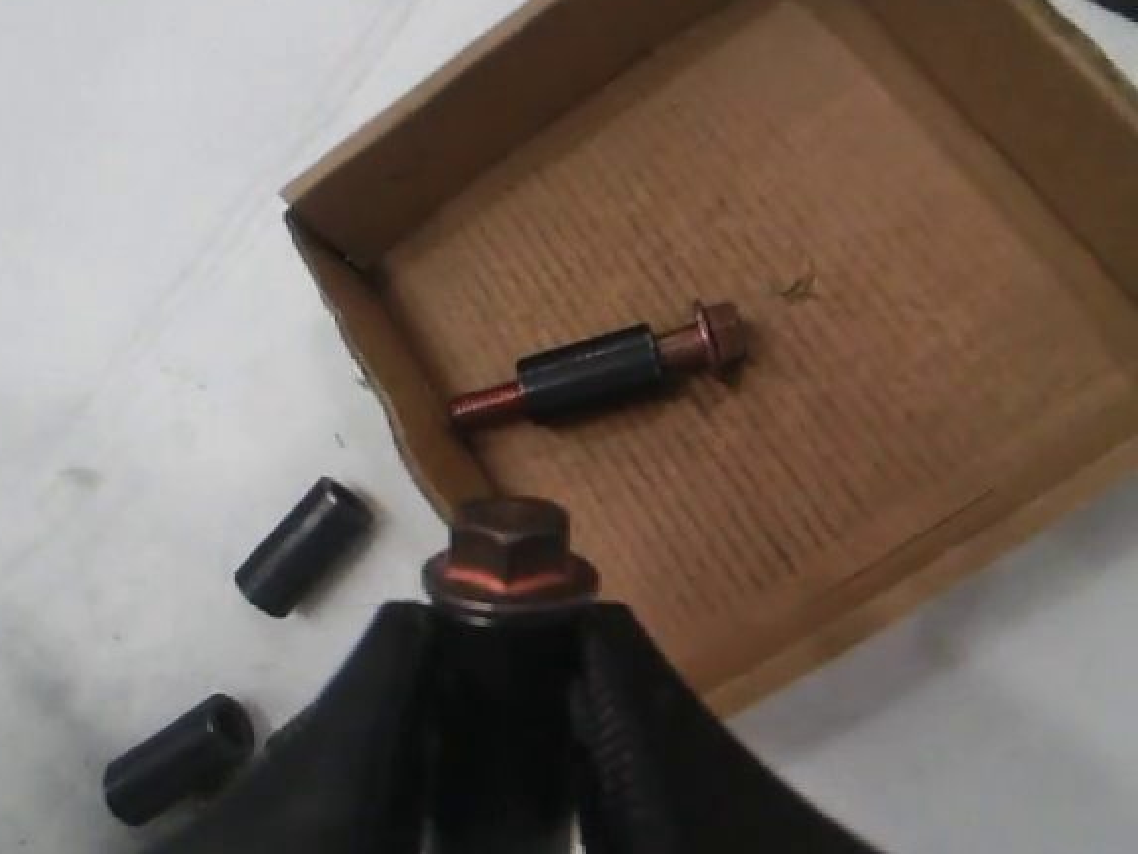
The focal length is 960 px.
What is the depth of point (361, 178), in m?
0.24
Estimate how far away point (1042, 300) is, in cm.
22.6
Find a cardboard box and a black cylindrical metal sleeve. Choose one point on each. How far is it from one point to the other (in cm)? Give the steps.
Cardboard box: at (657, 142), depth ≈ 25.6 cm
Black cylindrical metal sleeve: at (188, 758), depth ≈ 24.0 cm
Gap across the image ≈ 19.7 cm
Depth gap = 25.6 - 24.0 = 1.6 cm
Total distance = √(gap across the image² + depth gap²) = √(19.7² + 1.6²) = 19.8 cm
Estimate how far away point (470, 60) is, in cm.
23.0
